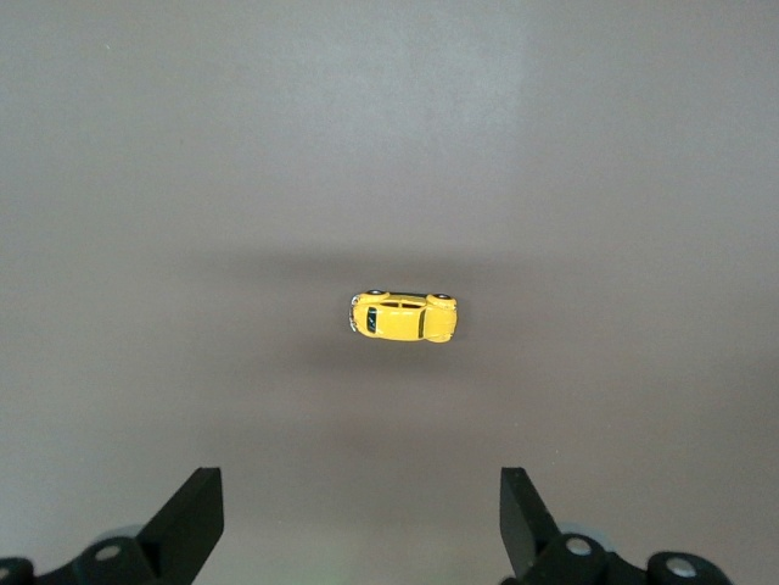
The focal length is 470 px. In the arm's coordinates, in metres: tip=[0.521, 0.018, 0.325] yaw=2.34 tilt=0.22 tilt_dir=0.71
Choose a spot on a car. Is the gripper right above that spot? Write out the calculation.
Car: at (382, 316)
Spot straight below the gripper: (387, 258)
Offset right in the image ≈ -0.005 m
Offset up in the image ≈ -0.050 m
Image right, in the arm's axes = (cos(yaw), sin(yaw)) = (cos(2.34), sin(2.34)) = (-0.696, 0.718)
Image up, in the arm's axes = (-sin(yaw), cos(yaw)) = (-0.718, -0.696)
Move = offset right * image right + offset up * image up = -0.005 * (-0.696, 0.718) + (-0.050) * (-0.718, -0.696) = (0.039, 0.031) m
Target = tip + move = (0.521, 0.018) + (0.039, 0.031) = (0.560, 0.049) m
Length of the move = sqrt(0.039^2 + 0.031^2) = 0.050 m
Lined up (within 0.02 m)? 0.050 >= 0.02, so no
